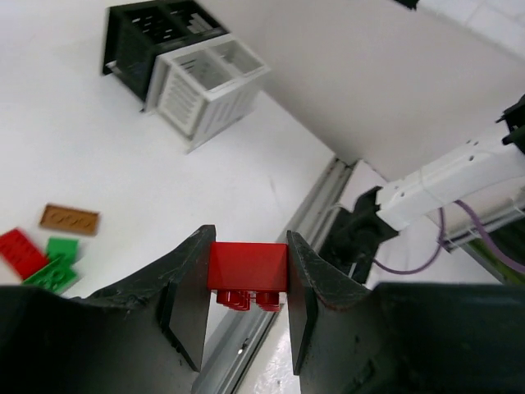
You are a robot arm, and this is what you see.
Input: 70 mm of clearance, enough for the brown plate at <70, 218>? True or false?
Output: True
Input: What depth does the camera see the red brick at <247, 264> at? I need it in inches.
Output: Approx. 5.2 in
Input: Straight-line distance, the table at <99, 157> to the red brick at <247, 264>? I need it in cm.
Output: Approx. 44.4 cm
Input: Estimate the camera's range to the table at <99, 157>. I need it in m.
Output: Approx. 0.491 m
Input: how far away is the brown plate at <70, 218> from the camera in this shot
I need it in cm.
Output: Approx. 41.8 cm
